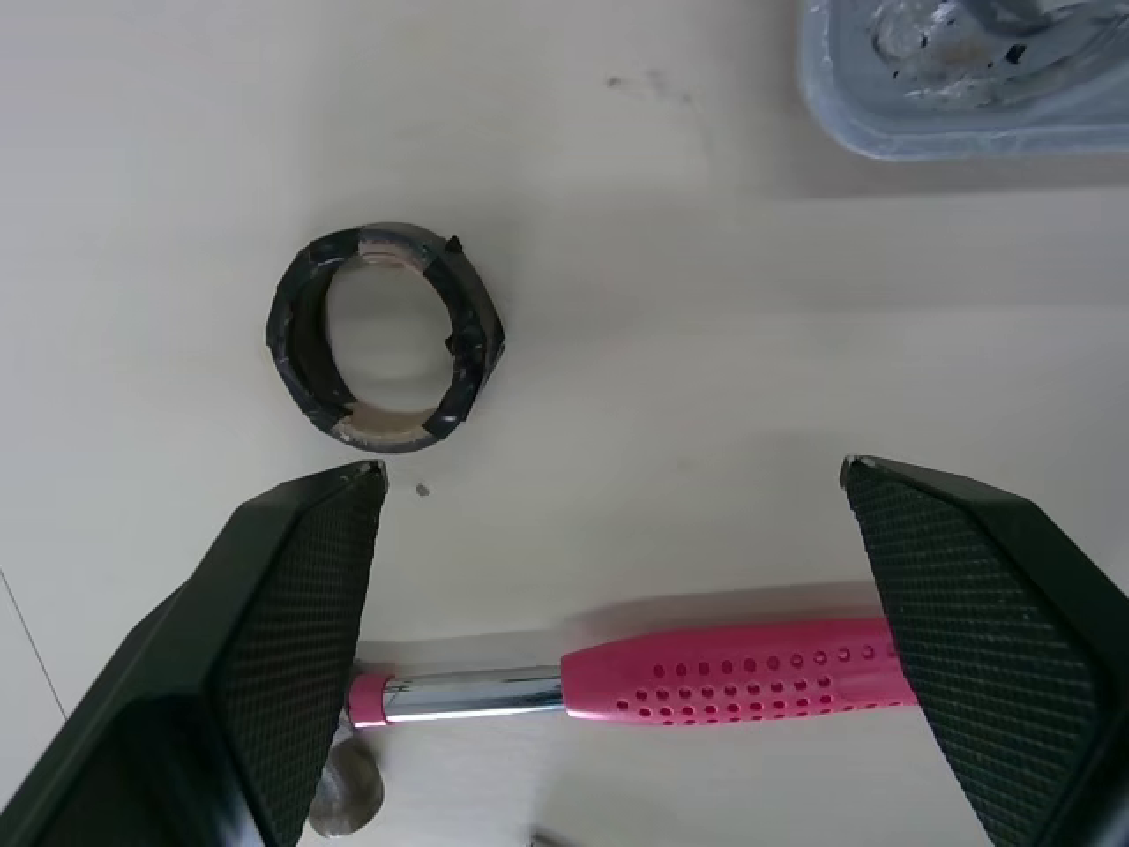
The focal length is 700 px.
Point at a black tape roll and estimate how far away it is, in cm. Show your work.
Location: (355, 422)
Edges: (333, 233), (437, 440)
Apparent span = √((437 - 333)² + (440 - 233)²) = 232 px
Actual span ≈ 4.3 cm
Depth = focal length · actual span / apparent span = 700 · 4.3 / 232 = 13.0 cm
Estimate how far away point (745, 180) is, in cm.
12.3
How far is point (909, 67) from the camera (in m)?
0.103
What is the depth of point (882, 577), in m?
0.094
